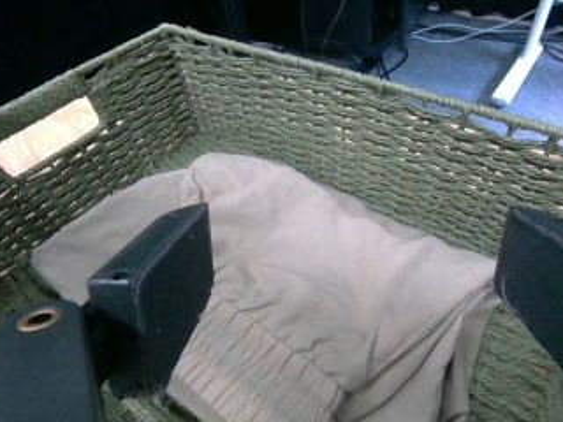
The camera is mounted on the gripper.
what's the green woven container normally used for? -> Storing or carrying household items
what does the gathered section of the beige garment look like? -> It has rows of narrow, ribbed pleats like an elastic waistband.
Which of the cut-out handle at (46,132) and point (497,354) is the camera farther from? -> The cut-out handle at (46,132).
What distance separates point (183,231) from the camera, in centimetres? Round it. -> ~8 cm.
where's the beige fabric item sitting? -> It's inside the green woven basket.
